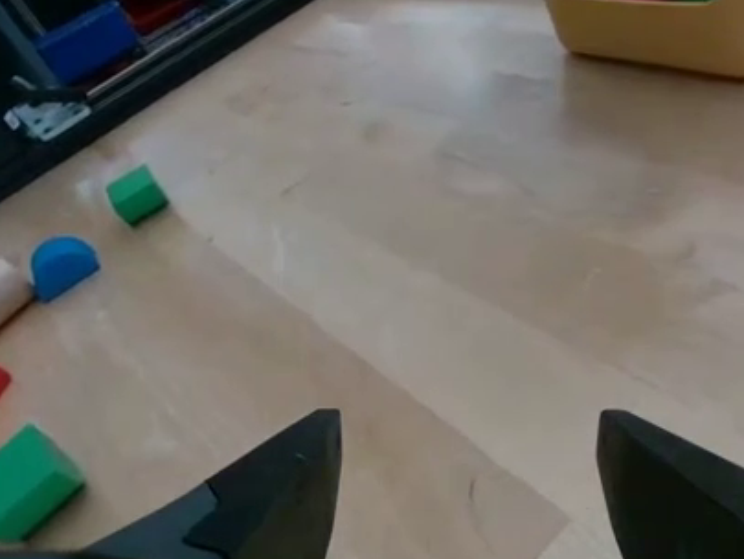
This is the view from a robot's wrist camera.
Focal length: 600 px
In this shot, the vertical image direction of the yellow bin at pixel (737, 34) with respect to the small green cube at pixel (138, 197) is up.
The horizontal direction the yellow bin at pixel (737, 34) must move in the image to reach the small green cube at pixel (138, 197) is left.
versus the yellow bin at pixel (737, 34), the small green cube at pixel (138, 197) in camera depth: farther
